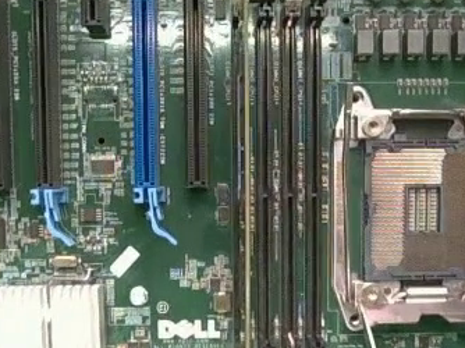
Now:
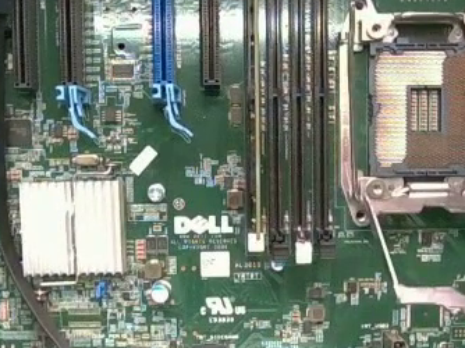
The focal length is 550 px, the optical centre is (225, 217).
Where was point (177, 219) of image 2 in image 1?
[161, 323]
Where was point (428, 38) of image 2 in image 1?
[427, 134]
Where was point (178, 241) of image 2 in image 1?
[162, 346]
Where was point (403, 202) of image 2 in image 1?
[399, 309]
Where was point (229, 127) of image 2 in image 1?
[216, 227]
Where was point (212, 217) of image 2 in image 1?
[198, 322]
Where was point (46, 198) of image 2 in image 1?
[21, 304]
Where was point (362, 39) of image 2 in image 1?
[358, 136]
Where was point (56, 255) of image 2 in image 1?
out of view
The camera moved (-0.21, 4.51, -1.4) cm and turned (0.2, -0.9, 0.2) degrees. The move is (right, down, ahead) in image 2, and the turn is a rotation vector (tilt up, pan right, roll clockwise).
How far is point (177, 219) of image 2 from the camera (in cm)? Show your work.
Same point in image 1: (161, 323)
Lens distortion: small
Corrected for the turn = (161, 323) rotated by (-0.2, 0.9, -0.2) degrees = (170, 325)
Parallax in y = 325 - 219 = 106 px
Pixels from centre = 325 - 217 = 108 px
Depth = (focal length × move down - pixels from centre × move ahead) / parallax = (550 × 4.51 - 108 × (-1.4)) / 106 = (2480.5 - (-151.2)) / 106 = 2631.7 / 106 = 24.8 cm
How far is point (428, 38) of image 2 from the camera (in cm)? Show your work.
Same point in image 1: (427, 134)
Lens distortion: small
Corrected for the turn = (427, 134) rotated by (-0.2, 0.9, -0.2) degrees = (436, 135)
Parallax in y = 135 - 38 = 97 px
Pixels from centre = 135 - 217 = -82 px
Depth = (focal length × move down - pixels from centre × move ahead) / parallax = (550 × 4.51 - (-82) × (-1.4)) / 97 = (2480.5 - 114.8) / 97 = 2365.7 / 97 = 24.4 cm
